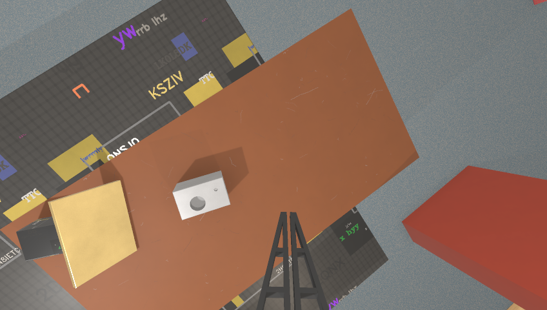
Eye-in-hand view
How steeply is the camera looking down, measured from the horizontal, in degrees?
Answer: 74
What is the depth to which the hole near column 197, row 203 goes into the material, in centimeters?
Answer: 1.3
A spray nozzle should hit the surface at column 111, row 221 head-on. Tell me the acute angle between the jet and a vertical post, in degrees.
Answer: 51
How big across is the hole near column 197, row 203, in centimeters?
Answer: 2.1
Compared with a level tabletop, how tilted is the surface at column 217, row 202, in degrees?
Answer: 0
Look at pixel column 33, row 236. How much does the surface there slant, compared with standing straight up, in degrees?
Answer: 90
